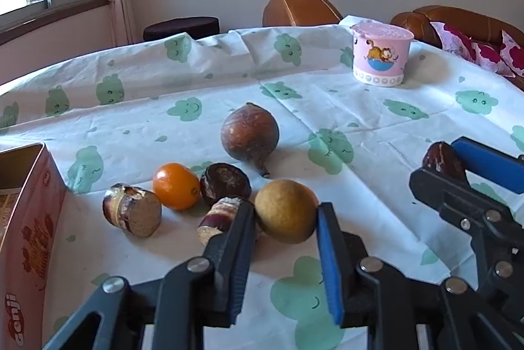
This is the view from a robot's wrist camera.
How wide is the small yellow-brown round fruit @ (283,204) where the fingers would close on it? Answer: The small yellow-brown round fruit @ (283,204): about 2.4 centimetres.
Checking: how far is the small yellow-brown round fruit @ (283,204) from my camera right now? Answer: 11.0 centimetres, roughly.
